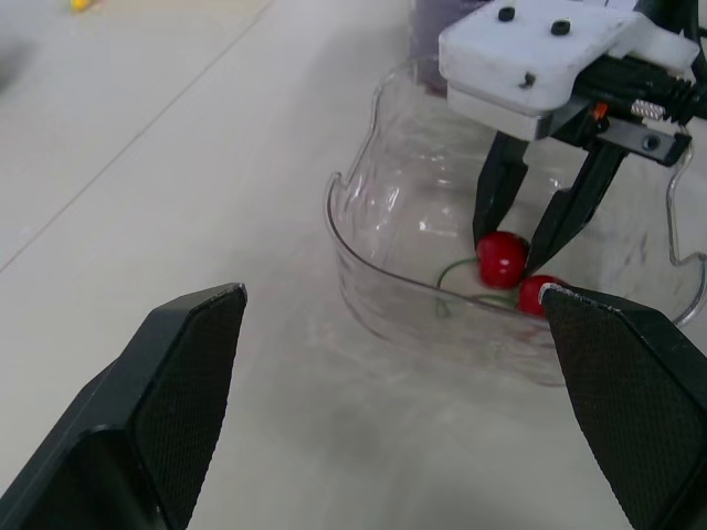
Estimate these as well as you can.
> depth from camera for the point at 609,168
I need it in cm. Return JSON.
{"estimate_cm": 18.0}
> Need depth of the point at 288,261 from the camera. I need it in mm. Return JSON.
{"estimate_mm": 242}
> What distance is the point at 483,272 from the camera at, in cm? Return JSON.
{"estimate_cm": 22.8}
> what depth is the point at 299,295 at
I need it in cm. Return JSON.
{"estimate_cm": 23.0}
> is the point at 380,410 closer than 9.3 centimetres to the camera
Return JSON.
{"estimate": false}
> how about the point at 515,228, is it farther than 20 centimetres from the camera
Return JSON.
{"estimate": true}
